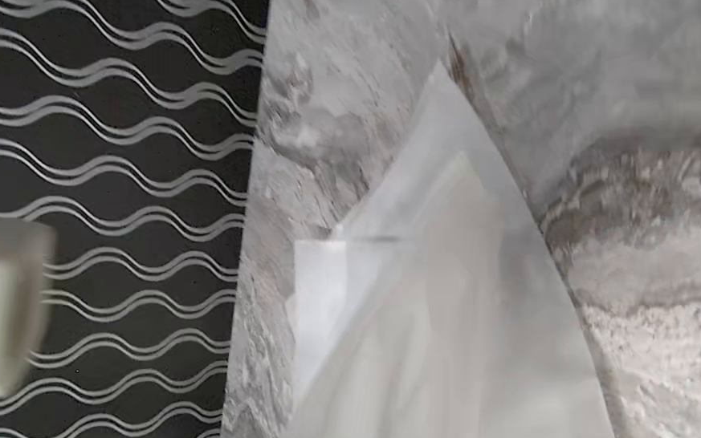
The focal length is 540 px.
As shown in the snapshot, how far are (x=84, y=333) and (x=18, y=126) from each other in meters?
0.181

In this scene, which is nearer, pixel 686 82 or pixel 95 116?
pixel 686 82

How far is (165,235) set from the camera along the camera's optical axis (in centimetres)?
60.9

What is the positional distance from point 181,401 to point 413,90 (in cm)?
45.2

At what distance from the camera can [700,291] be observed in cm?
18.3

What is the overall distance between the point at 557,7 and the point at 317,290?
0.867 feet

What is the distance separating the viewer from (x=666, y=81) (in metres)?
0.206

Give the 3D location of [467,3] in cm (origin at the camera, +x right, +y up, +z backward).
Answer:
(6.9, 11.3, -31.5)

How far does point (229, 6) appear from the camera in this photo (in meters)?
0.608

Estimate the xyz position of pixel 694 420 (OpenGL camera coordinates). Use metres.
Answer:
(0.133, -0.072, -0.178)

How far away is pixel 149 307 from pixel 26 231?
0.505 m

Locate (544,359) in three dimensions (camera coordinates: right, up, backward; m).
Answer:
(0.094, -0.064, -0.243)

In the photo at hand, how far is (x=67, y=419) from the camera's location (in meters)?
0.592

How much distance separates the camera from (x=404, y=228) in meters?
0.346

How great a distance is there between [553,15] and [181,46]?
419 mm

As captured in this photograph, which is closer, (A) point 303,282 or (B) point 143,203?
(A) point 303,282

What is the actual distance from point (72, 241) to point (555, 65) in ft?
1.559

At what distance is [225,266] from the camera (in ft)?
2.108

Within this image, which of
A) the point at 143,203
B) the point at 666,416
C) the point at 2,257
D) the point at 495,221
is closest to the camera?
the point at 2,257

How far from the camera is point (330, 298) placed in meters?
0.419

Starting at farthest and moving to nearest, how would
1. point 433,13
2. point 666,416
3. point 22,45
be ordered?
point 22,45 → point 433,13 → point 666,416

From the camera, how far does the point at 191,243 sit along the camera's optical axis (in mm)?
621

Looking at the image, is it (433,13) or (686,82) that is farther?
(433,13)
